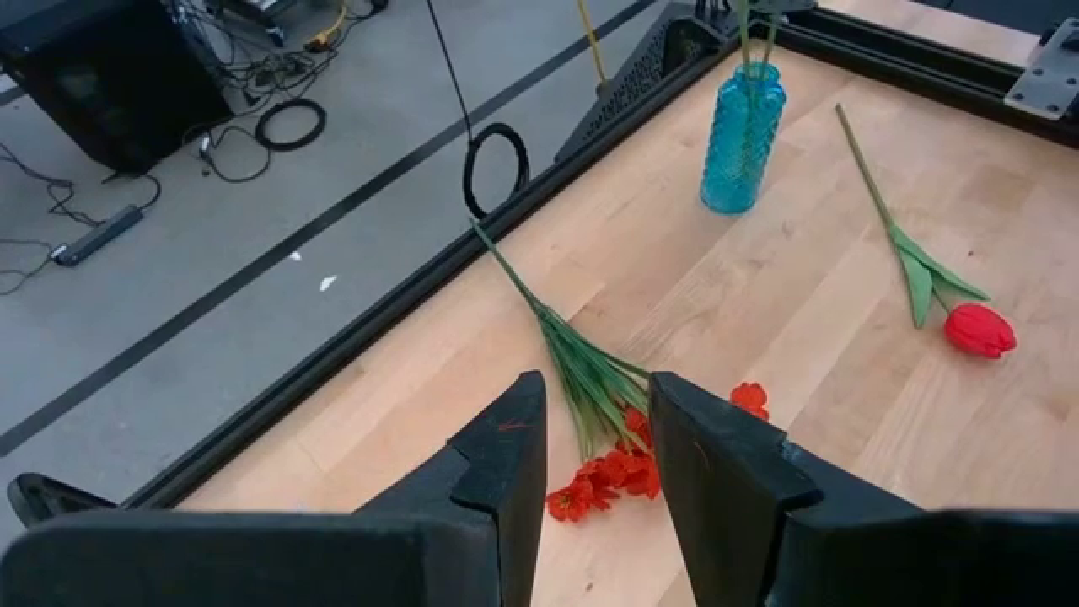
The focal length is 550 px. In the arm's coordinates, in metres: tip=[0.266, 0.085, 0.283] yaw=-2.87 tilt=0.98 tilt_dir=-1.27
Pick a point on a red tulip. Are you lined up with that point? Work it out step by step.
Red tulip: pixel (980, 334)
Spot straight below the gripper: below the image
Gap right in the image ≈ 0.306 m
Gap up in the image ≈ 0.178 m
Image right, in the arm's axes = (cos(yaw), sin(yaw)) = (cos(-2.87), sin(-2.87)) = (-0.963, -0.268)
Image up, in the arm's axes = (-sin(yaw), cos(yaw)) = (0.268, -0.963)
Move = gap right * image right + gap up * image up = 0.306 * (-0.963, -0.268) + 0.178 * (0.268, -0.963) = (-0.247, -0.253) m
Goal = tip + move = (0.266, 0.085) + (-0.247, -0.253) = (0.019, -0.168) m
Length of the move = sqrt((-0.247)^2 + (-0.253)^2) = 0.354 m
Lined up (within 0.02 m)? 0.354 >= 0.02, so no
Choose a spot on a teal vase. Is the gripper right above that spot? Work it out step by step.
Teal vase: pixel (751, 100)
Spot straight below the gripper: below the image
Gap right in the image ≈ 0.150 m
Gap up in the image ≈ 0.353 m
Image right, in the arm's axes = (cos(yaw), sin(yaw)) = (cos(-2.87), sin(-2.87)) = (-0.963, -0.268)
Image up, in the arm's axes = (-sin(yaw), cos(yaw)) = (0.268, -0.963)
Move = gap right * image right + gap up * image up = 0.150 * (-0.963, -0.268) + 0.353 * (0.268, -0.963) = (-0.050, -0.380) m
Goal = tip + move = (0.266, 0.085) + (-0.050, -0.380) = (0.216, -0.295) m
Length of the move = sqrt((-0.050)^2 + (-0.380)^2) = 0.383 m
Lined up (within 0.02 m)? 0.383 >= 0.02, so no
